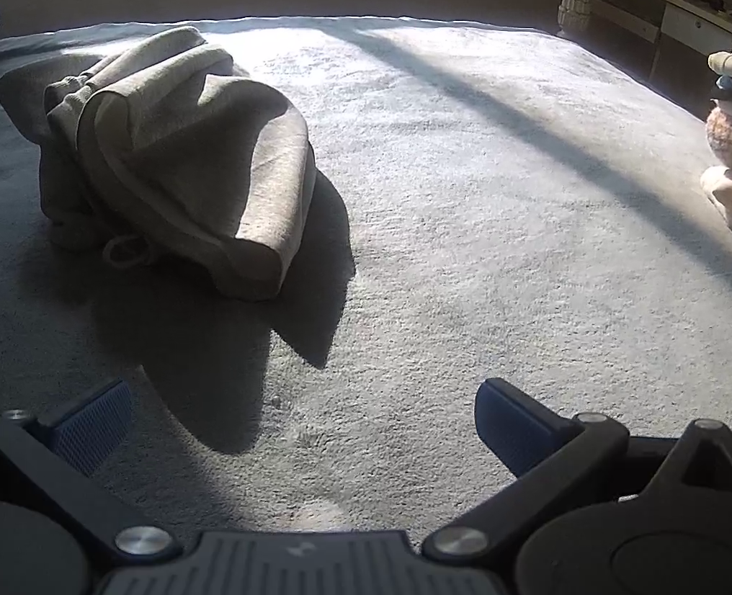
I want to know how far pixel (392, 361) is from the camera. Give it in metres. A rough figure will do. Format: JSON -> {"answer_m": 0.35}
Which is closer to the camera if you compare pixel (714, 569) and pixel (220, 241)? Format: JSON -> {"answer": "pixel (714, 569)"}
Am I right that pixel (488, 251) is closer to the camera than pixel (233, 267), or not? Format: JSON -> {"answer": false}
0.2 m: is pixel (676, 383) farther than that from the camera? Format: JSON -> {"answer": true}
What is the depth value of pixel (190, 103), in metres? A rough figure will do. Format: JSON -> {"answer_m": 0.38}
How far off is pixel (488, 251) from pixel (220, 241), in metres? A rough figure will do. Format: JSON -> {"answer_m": 0.22}
